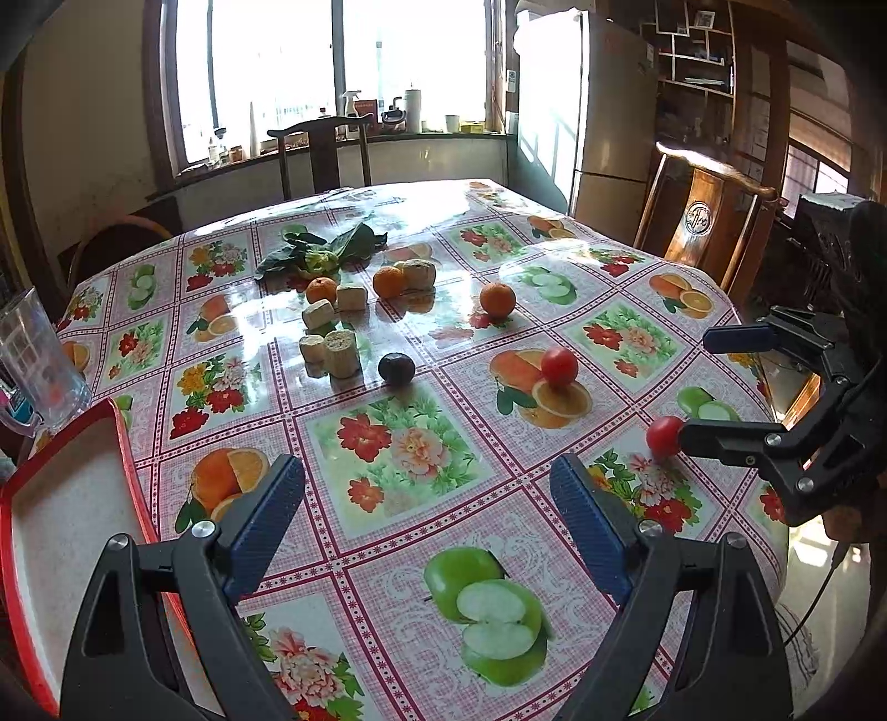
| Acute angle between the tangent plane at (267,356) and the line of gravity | 90 deg |
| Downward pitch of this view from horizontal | 42 deg |
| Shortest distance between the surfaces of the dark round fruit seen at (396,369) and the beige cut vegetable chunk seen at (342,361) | 1.9 cm |
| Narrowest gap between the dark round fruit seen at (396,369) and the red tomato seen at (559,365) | 9.9 cm |
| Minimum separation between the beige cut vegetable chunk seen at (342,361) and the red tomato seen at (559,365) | 14.5 cm |
